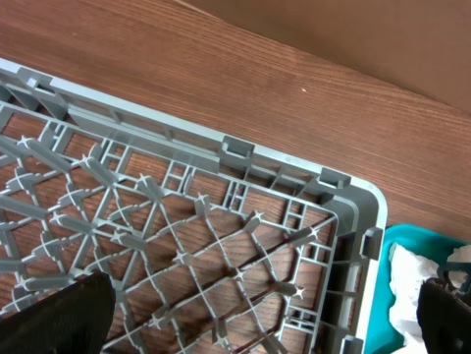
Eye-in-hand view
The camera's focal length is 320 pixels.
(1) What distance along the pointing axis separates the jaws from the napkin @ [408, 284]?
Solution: 8.1 in
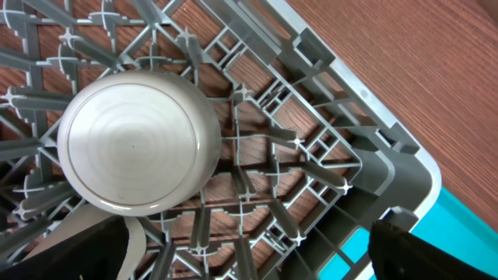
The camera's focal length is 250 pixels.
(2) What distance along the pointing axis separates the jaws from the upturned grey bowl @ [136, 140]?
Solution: 3.1 in
